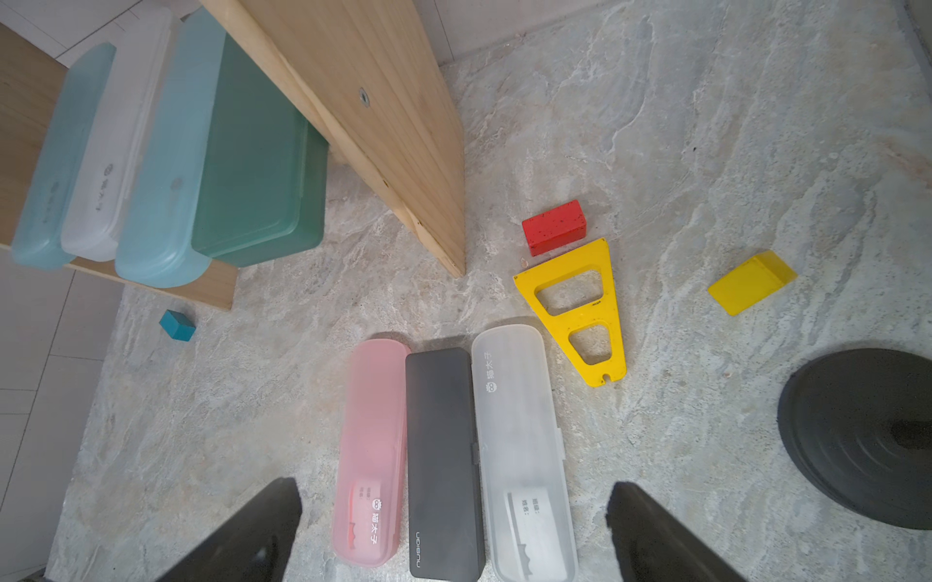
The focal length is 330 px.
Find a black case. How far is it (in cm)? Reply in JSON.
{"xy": [444, 493], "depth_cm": 31.4}
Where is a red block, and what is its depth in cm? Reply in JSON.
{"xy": [558, 227], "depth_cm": 33.0}
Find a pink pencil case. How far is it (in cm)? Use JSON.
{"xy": [370, 474], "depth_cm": 35.5}
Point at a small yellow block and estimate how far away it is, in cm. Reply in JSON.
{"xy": [762, 273], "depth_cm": 26.2}
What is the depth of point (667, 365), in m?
0.293
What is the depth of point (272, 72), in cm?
15.0
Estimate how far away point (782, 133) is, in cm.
30.3
